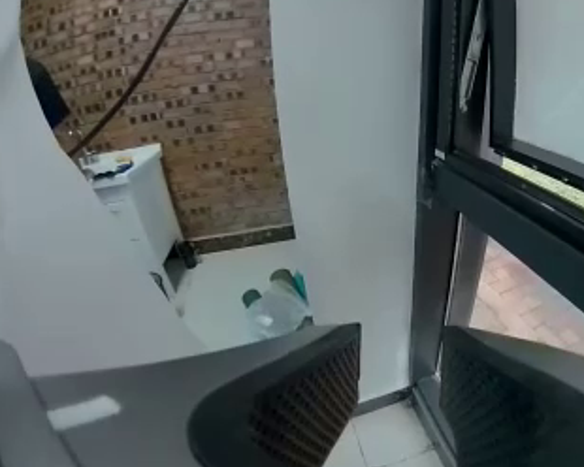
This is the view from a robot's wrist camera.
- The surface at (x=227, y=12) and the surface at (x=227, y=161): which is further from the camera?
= surface at (x=227, y=161)
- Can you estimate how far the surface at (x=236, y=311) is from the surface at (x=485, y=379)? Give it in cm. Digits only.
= 152
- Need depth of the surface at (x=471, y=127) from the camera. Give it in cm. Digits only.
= 39
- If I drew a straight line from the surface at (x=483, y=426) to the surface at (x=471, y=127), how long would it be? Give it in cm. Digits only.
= 47
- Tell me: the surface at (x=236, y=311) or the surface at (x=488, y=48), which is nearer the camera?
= surface at (x=488, y=48)
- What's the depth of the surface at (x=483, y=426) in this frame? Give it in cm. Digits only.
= 7
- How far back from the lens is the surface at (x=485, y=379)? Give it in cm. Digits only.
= 7
